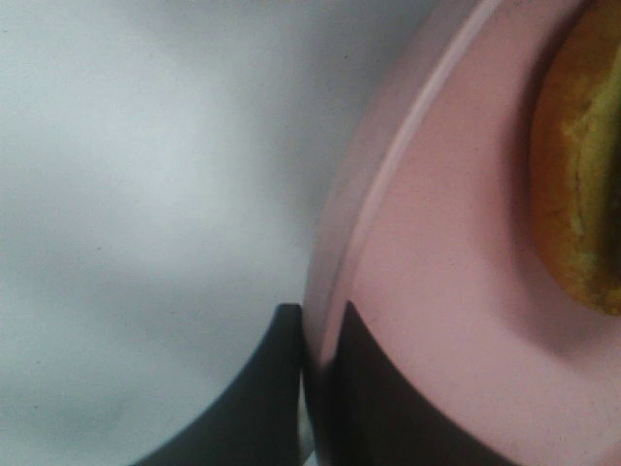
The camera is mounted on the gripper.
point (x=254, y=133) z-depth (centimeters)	19.3
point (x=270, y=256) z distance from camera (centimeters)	21.2
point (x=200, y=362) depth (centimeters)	21.3
